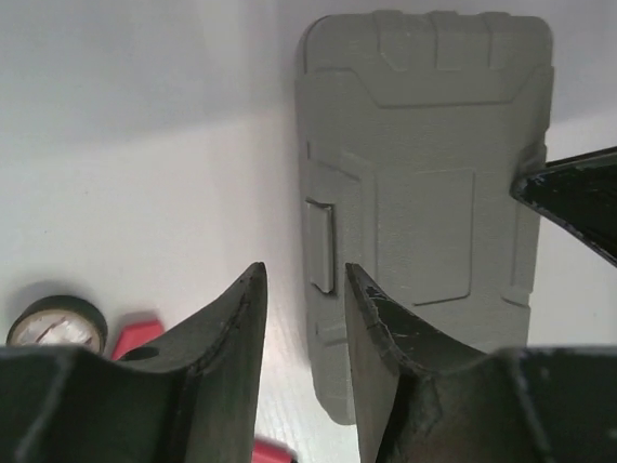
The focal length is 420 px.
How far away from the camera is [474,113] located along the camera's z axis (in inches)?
7.27

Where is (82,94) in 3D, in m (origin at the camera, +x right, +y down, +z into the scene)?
(-0.102, -0.062, 0.187)

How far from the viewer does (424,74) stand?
175mm

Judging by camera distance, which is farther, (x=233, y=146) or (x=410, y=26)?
(x=233, y=146)

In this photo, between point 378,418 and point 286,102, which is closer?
point 378,418

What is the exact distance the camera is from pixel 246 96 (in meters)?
0.205

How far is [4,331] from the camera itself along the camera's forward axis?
0.207 m

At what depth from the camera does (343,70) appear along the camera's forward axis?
0.168m

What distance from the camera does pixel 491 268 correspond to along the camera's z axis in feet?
0.692

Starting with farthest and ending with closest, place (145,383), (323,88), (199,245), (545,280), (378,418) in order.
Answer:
(545,280), (199,245), (323,88), (378,418), (145,383)

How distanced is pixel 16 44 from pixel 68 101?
0.029 m

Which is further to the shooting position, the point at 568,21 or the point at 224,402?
the point at 568,21

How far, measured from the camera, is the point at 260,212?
0.729 feet

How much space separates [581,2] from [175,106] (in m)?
0.233

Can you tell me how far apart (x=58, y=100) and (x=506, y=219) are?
0.216 metres

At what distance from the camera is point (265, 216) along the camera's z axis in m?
0.223

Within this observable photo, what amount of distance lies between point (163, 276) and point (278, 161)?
0.084m

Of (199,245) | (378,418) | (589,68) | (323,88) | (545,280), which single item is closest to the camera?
(378,418)

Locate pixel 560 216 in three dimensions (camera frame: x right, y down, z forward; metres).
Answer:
(0.115, -0.007, 0.190)

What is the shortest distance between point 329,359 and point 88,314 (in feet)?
0.397

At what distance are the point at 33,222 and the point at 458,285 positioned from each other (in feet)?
0.677

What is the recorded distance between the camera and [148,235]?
0.211 metres

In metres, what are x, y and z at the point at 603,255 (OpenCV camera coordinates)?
(0.126, 0.010, 0.178)
